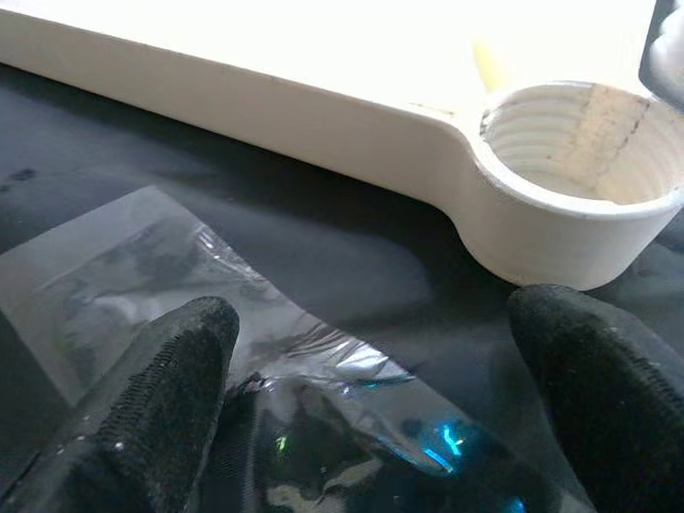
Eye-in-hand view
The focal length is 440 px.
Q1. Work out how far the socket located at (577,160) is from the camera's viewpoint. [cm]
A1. It's about 13.0 centimetres away.

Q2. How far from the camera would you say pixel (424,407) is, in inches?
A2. It's 3.8 inches away.

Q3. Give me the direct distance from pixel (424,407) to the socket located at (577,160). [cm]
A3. About 8.8 centimetres.

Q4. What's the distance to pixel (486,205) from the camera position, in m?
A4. 0.105 metres or so.

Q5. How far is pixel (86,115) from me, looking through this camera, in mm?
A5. About 198 millimetres from the camera.

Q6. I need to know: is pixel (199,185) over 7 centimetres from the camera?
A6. Yes.

